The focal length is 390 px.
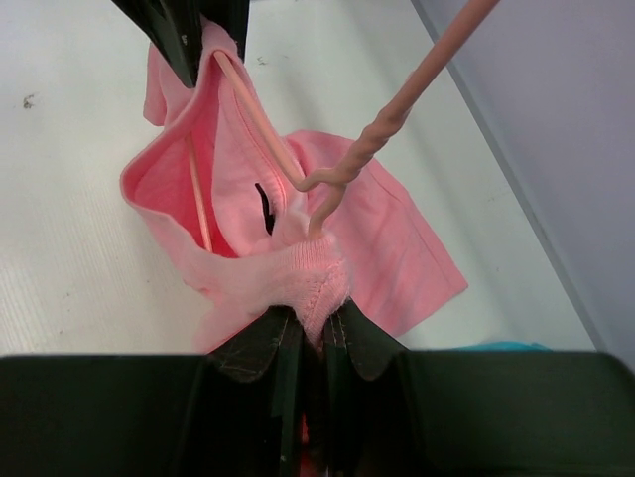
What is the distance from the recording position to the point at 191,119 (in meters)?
0.19

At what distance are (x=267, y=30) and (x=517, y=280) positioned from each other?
1.589 feet

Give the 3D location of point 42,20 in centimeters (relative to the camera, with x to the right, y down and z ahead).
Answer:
(-31.5, -25.1, 44.8)

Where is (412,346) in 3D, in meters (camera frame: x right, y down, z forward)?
(0.116, 0.128, 0.459)

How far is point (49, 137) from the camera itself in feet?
1.36

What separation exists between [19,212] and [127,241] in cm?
10.6

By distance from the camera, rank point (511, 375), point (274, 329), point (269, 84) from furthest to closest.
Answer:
point (269, 84) > point (274, 329) > point (511, 375)

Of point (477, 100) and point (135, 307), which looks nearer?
point (135, 307)

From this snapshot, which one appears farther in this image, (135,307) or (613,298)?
(613,298)

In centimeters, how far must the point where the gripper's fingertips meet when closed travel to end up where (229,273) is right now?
3.9

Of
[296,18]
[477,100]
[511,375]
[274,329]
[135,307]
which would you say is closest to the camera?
[511,375]

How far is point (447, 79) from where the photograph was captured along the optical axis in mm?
601

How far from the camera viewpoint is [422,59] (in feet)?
1.96

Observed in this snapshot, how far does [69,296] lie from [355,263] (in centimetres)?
30.1

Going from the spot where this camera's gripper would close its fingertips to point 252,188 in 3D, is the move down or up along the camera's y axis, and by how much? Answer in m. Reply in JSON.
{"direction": "up", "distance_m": 0.044}

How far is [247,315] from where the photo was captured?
146 millimetres

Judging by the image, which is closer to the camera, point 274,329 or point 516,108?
point 274,329

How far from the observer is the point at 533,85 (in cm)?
53.0

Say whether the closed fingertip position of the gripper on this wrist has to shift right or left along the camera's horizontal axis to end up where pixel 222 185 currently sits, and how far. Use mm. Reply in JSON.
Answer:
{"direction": "left", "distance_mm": 44}

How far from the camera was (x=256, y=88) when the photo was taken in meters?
0.50

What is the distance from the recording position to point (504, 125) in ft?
1.94

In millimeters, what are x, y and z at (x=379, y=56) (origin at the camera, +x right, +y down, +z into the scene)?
(97, -268, 576)

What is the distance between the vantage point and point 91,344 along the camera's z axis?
14.59 inches

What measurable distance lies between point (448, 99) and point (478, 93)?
0.06 meters

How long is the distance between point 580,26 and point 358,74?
27.1cm

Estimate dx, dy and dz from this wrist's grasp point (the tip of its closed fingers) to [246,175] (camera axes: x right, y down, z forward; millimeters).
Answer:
(-32, -50, 34)

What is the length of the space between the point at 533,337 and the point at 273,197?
18.95 inches
